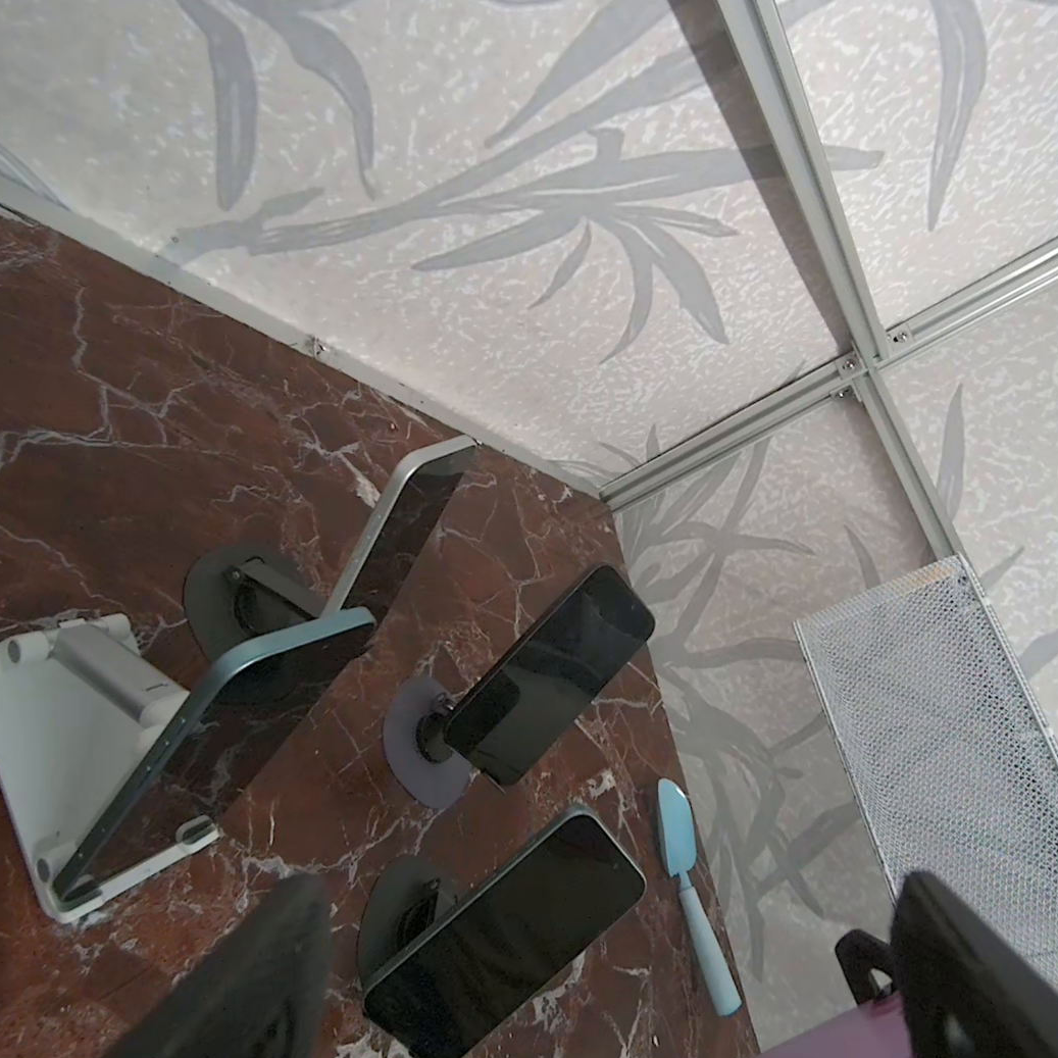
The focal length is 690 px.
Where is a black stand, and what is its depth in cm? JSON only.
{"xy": [414, 894], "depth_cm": 42.2}
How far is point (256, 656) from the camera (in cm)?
22.2
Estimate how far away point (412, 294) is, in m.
0.575
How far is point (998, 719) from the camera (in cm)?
67.8
